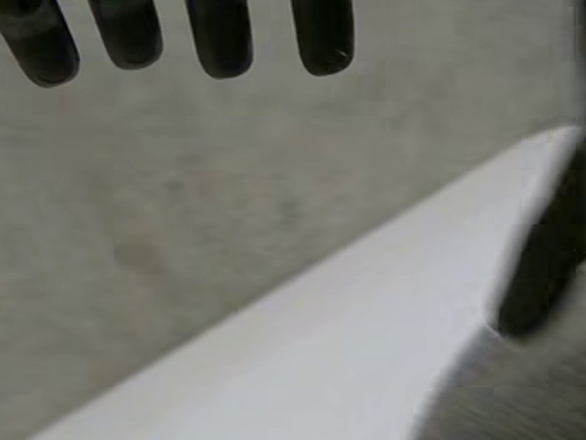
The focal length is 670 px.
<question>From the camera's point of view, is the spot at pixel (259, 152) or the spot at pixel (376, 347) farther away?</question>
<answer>The spot at pixel (259, 152).</answer>
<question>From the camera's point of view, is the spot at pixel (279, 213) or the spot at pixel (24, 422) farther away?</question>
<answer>The spot at pixel (279, 213).</answer>
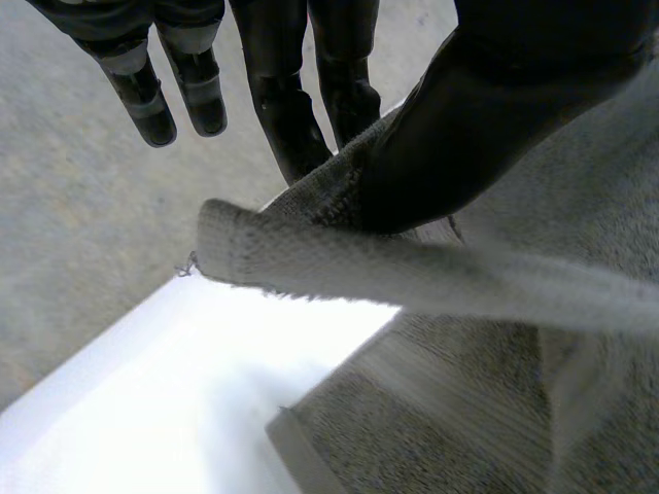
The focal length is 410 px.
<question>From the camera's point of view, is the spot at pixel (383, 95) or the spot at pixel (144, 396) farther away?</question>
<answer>The spot at pixel (383, 95).</answer>
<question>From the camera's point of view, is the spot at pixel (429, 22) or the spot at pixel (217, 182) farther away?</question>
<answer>The spot at pixel (429, 22).</answer>
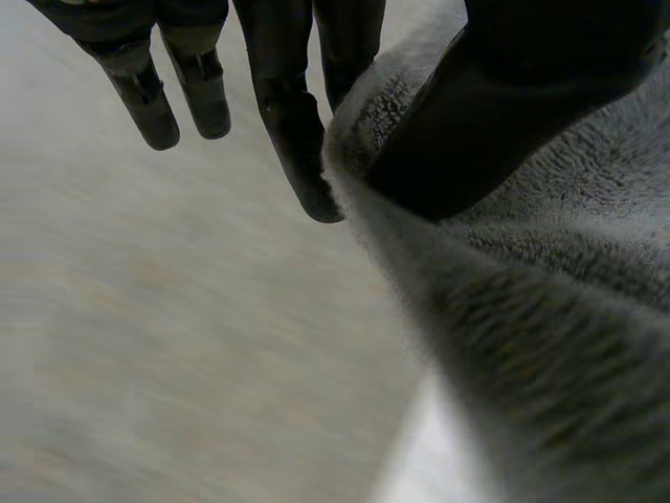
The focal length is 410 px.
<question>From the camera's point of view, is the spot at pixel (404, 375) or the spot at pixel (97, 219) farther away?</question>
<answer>The spot at pixel (404, 375).</answer>
